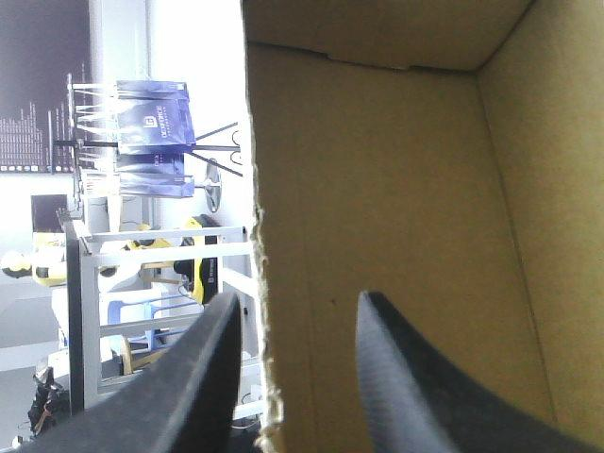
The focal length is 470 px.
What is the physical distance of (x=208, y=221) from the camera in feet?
12.25

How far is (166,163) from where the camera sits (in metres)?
2.33

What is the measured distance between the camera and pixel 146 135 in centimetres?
222.5

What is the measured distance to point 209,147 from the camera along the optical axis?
2.50 metres

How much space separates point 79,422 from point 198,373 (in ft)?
0.07

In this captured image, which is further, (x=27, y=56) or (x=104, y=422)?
(x=27, y=56)

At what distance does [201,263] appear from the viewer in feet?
11.36

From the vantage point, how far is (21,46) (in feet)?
13.08

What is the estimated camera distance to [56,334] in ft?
12.89

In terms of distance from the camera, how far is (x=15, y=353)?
3.79 metres

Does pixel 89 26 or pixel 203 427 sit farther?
pixel 89 26

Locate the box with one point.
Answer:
(396, 188)

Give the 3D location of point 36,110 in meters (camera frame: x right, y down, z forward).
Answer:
(-2.277, -0.805, 4.100)

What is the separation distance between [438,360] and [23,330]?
4.48 metres

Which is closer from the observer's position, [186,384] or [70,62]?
[186,384]

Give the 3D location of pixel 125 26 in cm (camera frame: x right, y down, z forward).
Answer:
(-159.9, -164.0, 437.0)

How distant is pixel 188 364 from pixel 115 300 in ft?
12.77

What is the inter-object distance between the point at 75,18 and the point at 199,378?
4.84 metres
